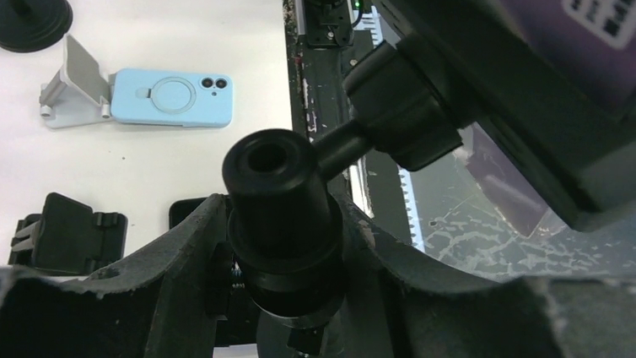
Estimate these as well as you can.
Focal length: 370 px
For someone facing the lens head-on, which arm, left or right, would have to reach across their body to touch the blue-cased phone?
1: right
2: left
2
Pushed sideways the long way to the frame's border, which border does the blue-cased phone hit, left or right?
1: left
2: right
2
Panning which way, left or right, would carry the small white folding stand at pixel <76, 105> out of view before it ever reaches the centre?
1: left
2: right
2
